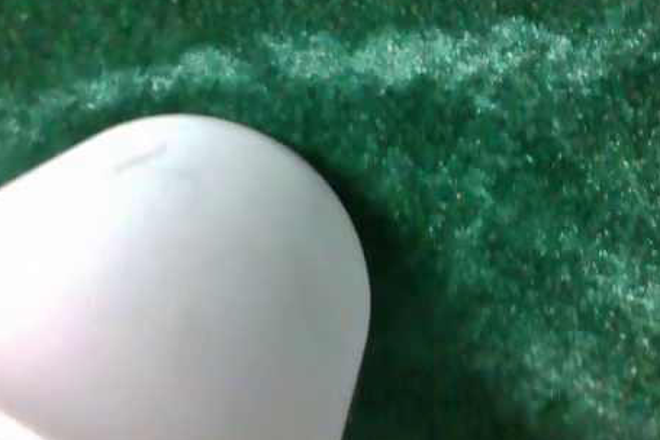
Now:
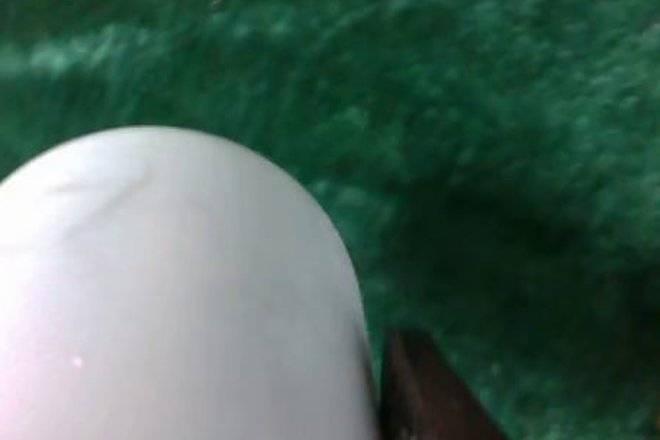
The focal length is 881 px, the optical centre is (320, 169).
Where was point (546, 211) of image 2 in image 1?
out of view
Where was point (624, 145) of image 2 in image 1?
out of view
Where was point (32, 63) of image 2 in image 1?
[354, 59]
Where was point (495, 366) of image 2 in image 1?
out of view
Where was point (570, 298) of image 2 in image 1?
out of view
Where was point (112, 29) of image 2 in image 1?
[510, 24]
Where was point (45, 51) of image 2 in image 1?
[382, 44]
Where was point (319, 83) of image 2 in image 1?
out of view
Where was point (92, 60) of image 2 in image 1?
[458, 69]
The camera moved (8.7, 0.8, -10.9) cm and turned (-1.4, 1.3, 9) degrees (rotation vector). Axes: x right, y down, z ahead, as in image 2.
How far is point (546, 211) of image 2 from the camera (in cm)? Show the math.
Match in image 1: out of view, so can't triangulate
Depth ≈ 27.0 cm
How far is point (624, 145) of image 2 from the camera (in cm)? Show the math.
Match in image 1: out of view, so can't triangulate
Depth ≈ 25.9 cm
